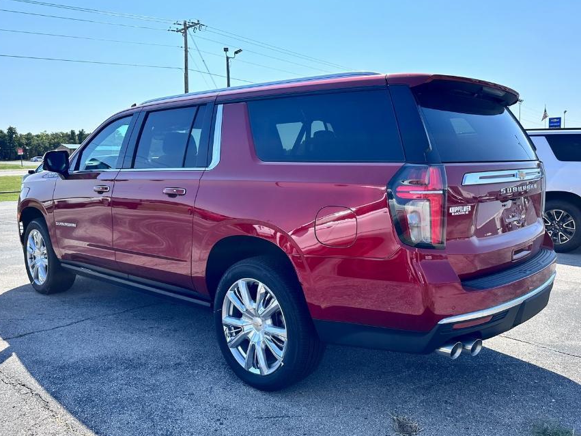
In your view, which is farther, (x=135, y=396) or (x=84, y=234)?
(x=84, y=234)

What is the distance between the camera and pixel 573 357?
3676mm

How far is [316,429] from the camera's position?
8.99 ft

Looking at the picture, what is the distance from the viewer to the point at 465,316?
2.55 m

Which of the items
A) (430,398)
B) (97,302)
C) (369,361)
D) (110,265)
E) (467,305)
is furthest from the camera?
(97,302)

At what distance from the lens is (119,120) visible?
462 centimetres

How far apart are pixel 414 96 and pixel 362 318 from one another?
3.94 feet

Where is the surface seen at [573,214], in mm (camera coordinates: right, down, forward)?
(4223, -46, 7573)

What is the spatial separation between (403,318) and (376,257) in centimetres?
33

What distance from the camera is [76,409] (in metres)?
2.99

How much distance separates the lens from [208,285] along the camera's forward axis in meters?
3.63

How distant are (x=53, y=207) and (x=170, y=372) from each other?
8.21ft

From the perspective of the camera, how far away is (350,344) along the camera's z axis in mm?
2822

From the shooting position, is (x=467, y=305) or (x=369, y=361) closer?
(x=467, y=305)

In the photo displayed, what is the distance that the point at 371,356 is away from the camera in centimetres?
379

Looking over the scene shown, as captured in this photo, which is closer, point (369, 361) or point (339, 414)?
point (339, 414)

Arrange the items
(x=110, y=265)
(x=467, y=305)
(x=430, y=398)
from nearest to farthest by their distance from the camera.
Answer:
(x=467, y=305), (x=430, y=398), (x=110, y=265)

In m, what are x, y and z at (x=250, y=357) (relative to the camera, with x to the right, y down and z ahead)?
(-0.25, 0.87, 3.27)

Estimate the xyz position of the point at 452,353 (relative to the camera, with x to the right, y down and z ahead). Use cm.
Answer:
(82, 68, 260)

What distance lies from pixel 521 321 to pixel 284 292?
1.37 m

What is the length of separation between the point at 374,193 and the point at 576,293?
391 centimetres

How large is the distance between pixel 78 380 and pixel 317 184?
200 cm

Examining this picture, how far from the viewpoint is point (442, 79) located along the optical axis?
9.12 ft
